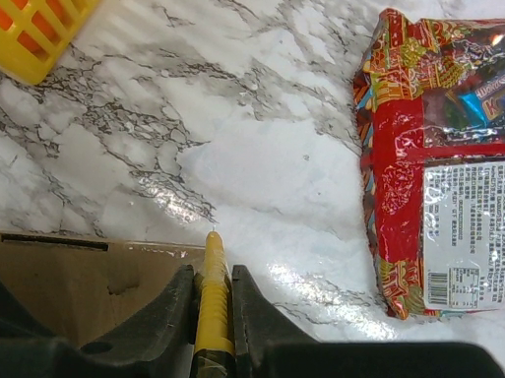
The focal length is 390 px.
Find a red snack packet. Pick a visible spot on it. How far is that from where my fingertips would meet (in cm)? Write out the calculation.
Where the fingertips would meet: at (214, 275), depth: about 14.9 cm
Red snack packet: at (449, 103), depth: about 25.3 cm
Forward = object depth - fingertip depth = 25.3 - 14.9 = 10.4 cm
Right of the fingertips: about 15.1 cm
Down from the fingertips: about -9.9 cm
Total distance = sqrt(forward^2 + right^2 + down^2) = sqrt(10.4^2 + 15.1^2 + (-9.9)^2) = 20.8 cm
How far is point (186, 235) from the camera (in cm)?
27.8
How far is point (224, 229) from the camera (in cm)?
27.9
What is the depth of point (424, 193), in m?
0.256
